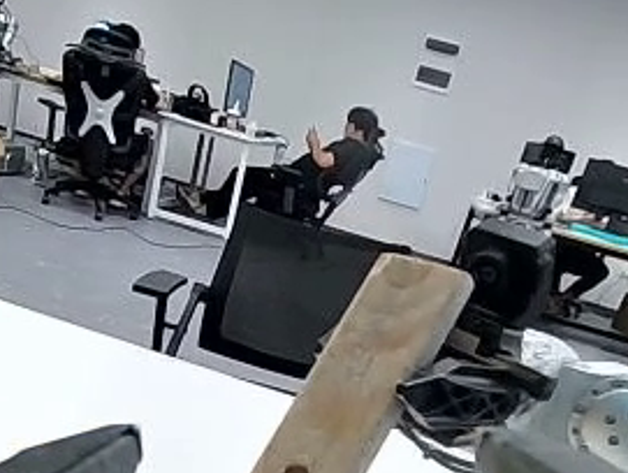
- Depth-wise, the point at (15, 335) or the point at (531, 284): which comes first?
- Looks like the point at (531, 284).
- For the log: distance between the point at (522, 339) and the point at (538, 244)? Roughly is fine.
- 4 cm or so.
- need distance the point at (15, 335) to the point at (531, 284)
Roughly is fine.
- Best guess: 47 cm.
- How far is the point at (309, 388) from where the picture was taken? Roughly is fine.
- Depth: 27 cm.
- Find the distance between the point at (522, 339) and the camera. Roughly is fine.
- Maybe 32 cm.
